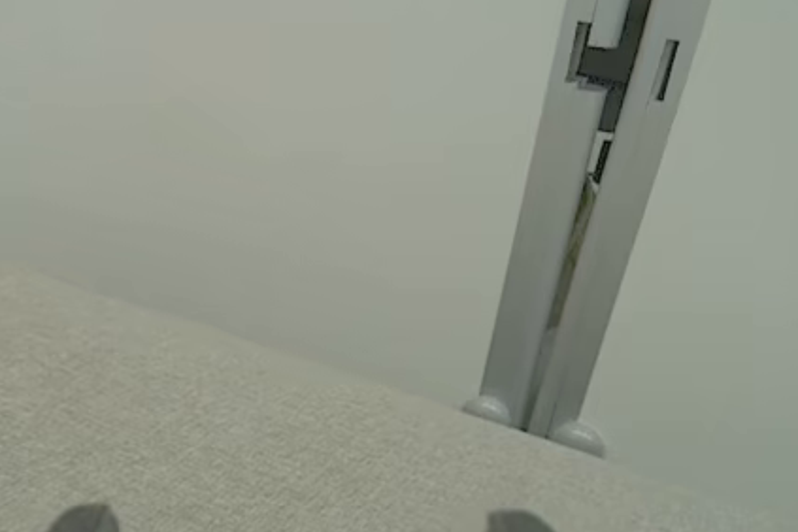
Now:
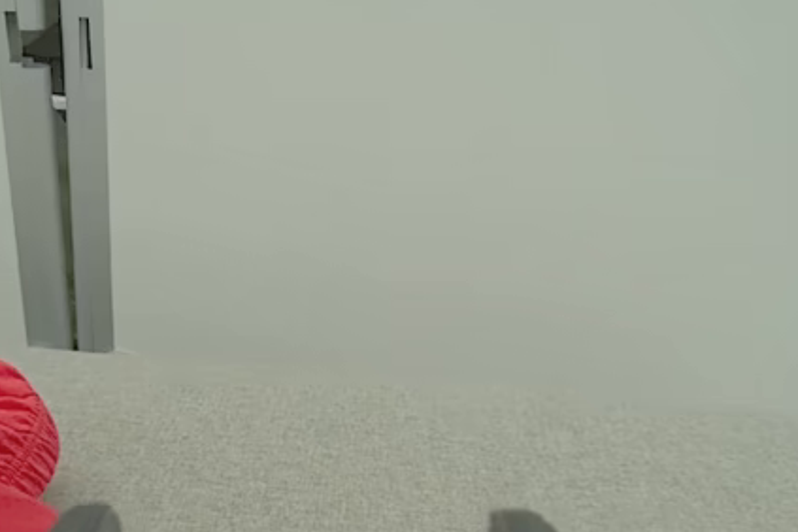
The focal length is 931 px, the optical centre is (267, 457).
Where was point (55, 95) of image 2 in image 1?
[605, 127]
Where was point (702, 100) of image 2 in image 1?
out of view
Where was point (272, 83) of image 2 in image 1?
out of view
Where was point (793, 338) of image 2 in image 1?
out of view
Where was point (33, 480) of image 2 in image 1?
out of view
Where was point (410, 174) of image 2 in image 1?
out of view
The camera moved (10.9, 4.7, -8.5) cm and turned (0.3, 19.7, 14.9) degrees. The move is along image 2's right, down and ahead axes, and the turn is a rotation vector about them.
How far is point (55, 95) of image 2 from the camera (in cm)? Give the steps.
Same point in image 1: (605, 127)
Lens distortion: small
Corrected for the turn = (605, 127) rotated by (-0.3, -19.7, -14.9) degrees = (185, 116)
Parallax in x = 185 - 55 = 130 px
Pixels from centre = 185 - 267 = -82 px
Depth = (focal length * move right - pixels from centre * move ahead) / parallax = (931 * 10.9 - (-82) * (-8.5)) / 130 = (10147.9 - 697) / 130 = 9450.9 / 130 = 72.7 cm
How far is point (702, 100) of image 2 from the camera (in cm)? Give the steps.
Same point in image 1: out of view, so can't triangulate
Depth by eye: about 67.5 cm
